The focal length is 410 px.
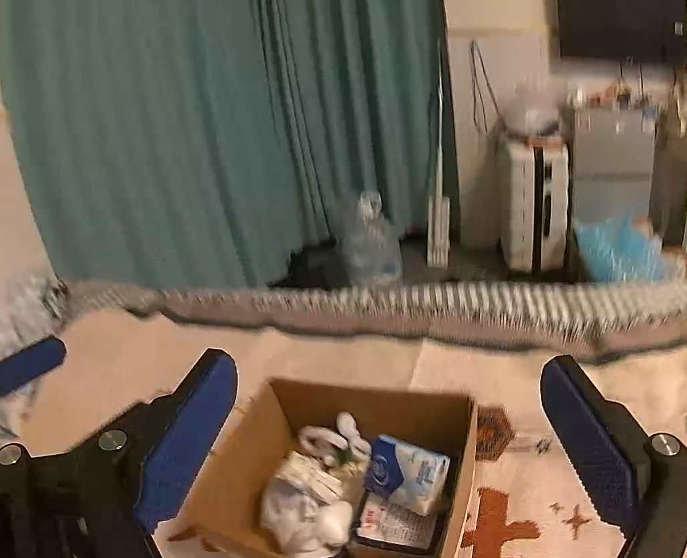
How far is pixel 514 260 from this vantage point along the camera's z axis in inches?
70.00

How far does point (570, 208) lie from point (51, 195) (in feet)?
6.305

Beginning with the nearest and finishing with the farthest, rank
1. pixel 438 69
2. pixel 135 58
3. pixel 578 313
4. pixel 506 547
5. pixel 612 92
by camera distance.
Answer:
1. pixel 506 547
2. pixel 578 313
3. pixel 135 58
4. pixel 612 92
5. pixel 438 69

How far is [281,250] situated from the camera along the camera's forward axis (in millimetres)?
2175

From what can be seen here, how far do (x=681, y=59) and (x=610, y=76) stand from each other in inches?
16.76

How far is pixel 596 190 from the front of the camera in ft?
4.912

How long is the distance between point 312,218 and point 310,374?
192.1 cm

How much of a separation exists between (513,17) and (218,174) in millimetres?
1560

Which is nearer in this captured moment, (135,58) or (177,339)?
(177,339)

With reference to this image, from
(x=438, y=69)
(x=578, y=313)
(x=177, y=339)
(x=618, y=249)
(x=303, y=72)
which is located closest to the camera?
(x=578, y=313)

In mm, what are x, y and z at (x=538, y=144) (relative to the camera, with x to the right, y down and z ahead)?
(801, -550, 1506)

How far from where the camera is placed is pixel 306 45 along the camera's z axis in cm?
195.1

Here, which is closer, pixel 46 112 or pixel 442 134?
pixel 46 112

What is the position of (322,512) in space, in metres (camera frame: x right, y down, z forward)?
(-0.024, 0.214, 0.335)

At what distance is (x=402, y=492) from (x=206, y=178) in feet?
4.888

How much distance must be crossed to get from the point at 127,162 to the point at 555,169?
1.613m

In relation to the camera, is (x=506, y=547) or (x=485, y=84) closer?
(x=506, y=547)

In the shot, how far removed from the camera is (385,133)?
2.067 m

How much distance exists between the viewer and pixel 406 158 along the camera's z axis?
2.141m

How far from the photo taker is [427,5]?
5.623ft

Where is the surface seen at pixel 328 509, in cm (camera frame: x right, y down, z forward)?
(-1.9, 21.2, 33.8)

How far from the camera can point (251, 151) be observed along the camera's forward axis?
1864 millimetres

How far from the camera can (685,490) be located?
5.4 centimetres
